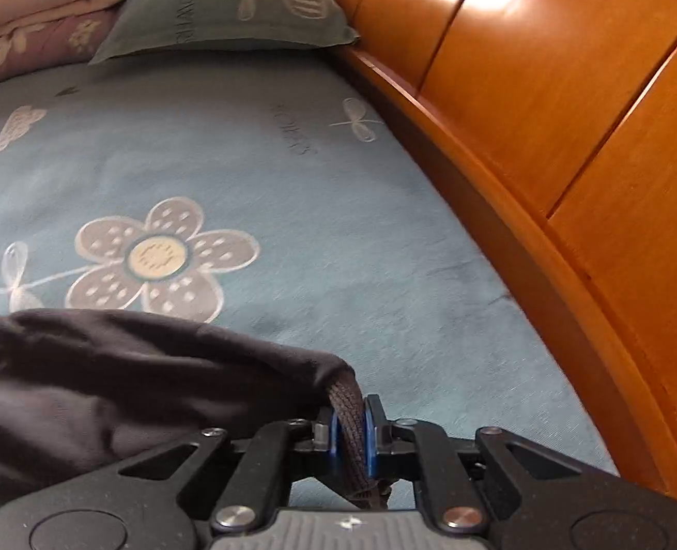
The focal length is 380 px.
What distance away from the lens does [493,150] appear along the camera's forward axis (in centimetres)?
37.2

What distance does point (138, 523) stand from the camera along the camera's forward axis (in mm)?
48

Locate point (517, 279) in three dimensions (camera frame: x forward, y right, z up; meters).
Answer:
(0.337, 0.170, -0.001)

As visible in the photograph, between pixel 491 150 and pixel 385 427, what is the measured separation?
14.20 inches

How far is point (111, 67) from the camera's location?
1.672 feet

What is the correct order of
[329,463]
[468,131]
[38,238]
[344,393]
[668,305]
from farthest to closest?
[468,131] → [38,238] → [668,305] → [344,393] → [329,463]

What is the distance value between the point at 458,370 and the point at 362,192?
0.21 m

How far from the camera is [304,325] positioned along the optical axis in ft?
0.87

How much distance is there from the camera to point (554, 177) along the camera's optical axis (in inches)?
12.24

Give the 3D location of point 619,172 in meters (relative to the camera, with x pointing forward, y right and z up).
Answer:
(0.250, 0.232, 0.093)

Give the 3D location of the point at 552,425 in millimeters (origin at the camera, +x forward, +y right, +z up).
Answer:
(248, 167, -114)

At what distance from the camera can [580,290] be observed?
10.57 inches

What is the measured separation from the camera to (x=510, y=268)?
0.34 meters

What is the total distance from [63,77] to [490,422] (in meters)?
0.78

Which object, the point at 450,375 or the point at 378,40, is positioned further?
the point at 378,40

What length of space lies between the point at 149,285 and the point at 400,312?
0.627ft

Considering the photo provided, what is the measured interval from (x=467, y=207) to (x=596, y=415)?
0.803 ft

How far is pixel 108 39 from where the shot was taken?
0.47 metres

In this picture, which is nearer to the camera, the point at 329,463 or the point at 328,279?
the point at 329,463

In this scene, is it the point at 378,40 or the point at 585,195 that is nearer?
the point at 585,195

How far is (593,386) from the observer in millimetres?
265

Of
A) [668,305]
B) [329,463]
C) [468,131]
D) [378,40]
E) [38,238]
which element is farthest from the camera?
[378,40]

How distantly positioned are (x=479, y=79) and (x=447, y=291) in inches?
10.00
